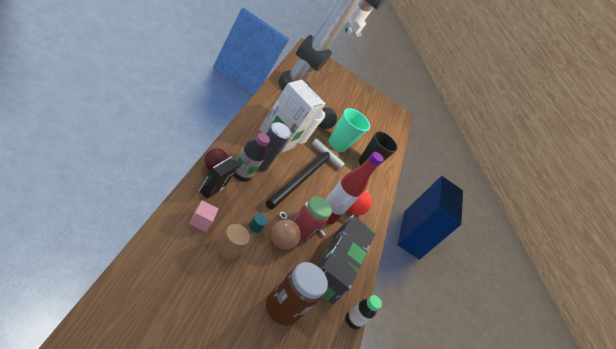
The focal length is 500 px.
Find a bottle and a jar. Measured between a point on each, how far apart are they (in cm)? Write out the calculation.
Bottle: pixel (351, 187), depth ≈ 118.9 cm
Jar: pixel (312, 217), depth ≈ 113.1 cm
Gap in the image plane ≈ 11.4 cm
Depth gap = 118.9 − 113.1 = 5.8 cm
Straight-line distance = √(gap in the image plane² + depth gap²) = √(11.4² + 5.8²) = 12.8 cm
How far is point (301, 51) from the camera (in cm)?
149.4
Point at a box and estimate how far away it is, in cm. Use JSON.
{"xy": [219, 177], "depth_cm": 107.5}
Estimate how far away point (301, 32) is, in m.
3.752
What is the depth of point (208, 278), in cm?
98.9
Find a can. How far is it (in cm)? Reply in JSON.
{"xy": [274, 143], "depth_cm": 120.1}
